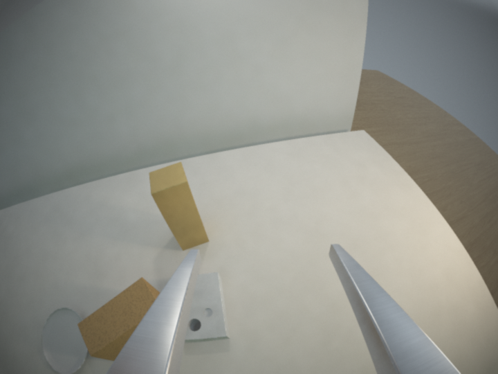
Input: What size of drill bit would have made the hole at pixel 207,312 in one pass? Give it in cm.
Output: 1.4
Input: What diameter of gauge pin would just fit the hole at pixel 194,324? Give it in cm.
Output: 2.1
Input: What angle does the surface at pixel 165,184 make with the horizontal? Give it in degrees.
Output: 1
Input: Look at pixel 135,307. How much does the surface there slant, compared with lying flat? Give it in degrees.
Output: 0
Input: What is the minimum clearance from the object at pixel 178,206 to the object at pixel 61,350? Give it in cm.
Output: 25.7
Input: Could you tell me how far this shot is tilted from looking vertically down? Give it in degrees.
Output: 45
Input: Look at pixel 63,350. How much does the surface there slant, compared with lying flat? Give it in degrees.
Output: 0
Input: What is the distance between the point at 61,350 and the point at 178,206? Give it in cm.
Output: 39.5
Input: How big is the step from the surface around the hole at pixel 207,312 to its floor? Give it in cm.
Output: 0.4
